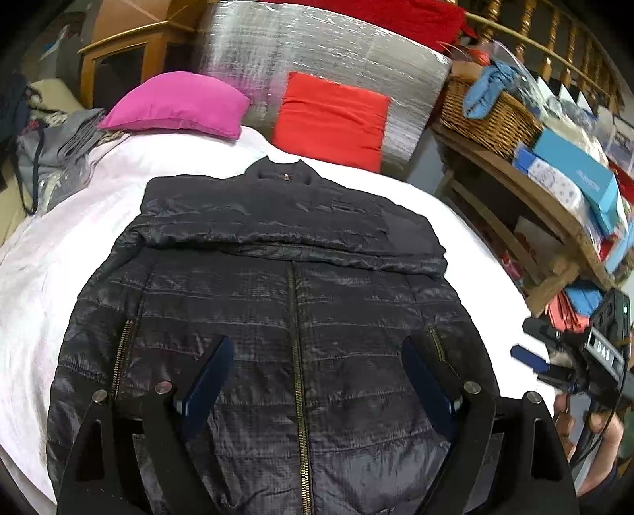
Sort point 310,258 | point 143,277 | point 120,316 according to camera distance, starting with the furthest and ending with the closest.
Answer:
point 310,258 → point 143,277 → point 120,316

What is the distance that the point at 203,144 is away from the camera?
1.571 ft

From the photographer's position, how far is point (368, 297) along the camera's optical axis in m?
0.28

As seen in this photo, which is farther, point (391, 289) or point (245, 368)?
point (391, 289)

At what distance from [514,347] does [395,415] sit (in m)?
0.18

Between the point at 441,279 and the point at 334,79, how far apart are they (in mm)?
836

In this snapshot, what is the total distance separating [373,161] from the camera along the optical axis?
2.565ft

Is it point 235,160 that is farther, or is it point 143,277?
point 235,160

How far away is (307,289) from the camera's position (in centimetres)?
26.8

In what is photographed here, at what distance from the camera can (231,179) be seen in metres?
0.46

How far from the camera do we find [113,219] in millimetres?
293

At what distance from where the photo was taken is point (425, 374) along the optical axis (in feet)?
0.26

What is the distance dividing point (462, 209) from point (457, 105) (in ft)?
1.67

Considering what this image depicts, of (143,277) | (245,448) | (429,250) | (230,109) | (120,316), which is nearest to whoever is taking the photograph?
(245,448)

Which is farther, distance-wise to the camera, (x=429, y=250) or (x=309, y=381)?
(x=429, y=250)

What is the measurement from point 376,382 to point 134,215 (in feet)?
1.36

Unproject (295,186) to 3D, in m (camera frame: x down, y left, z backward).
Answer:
(-0.114, 0.034, -0.379)

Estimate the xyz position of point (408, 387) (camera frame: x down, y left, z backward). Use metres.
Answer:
(0.122, -0.087, -0.196)

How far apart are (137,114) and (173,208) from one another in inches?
14.77

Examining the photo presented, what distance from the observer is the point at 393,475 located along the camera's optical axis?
0.13m

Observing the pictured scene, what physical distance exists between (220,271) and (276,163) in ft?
1.15

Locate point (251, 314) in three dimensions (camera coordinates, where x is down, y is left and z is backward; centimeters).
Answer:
(5.5, 6.3, -22.6)

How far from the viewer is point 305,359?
0.668ft
